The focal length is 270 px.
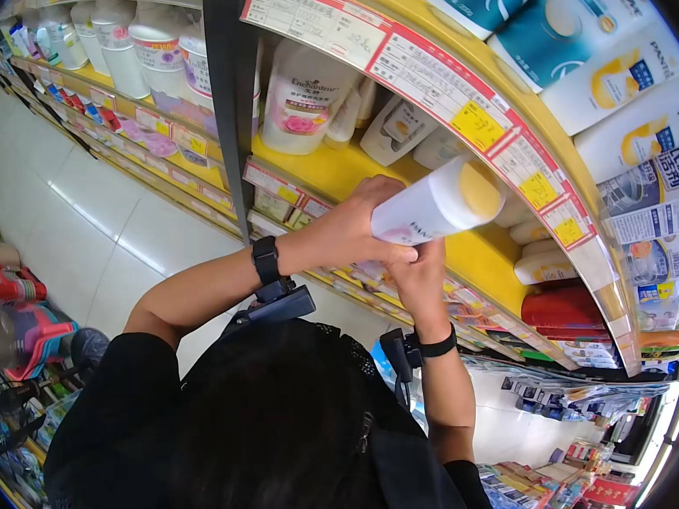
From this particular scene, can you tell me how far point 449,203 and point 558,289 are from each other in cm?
49.9

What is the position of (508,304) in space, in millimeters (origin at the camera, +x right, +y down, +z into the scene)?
(340, 101, 452)

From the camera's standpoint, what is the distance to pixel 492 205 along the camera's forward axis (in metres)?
0.173

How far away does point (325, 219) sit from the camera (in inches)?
10.71

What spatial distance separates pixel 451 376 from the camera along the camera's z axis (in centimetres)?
30.4

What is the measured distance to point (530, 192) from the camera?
0.148 metres

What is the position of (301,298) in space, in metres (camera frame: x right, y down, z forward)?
(-0.039, 0.044, 0.266)

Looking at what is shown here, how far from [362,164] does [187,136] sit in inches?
10.47

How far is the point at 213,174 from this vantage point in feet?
1.725

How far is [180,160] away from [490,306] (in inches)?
28.77

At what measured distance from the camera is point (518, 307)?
462 millimetres

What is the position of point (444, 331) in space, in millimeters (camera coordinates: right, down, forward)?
(128, 94, 297)

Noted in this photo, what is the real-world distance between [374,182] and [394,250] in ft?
0.263

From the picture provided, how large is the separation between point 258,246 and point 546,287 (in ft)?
1.978

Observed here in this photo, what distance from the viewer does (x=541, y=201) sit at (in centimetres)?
14.9

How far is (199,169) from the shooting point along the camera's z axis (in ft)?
1.710

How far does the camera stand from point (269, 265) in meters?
0.265
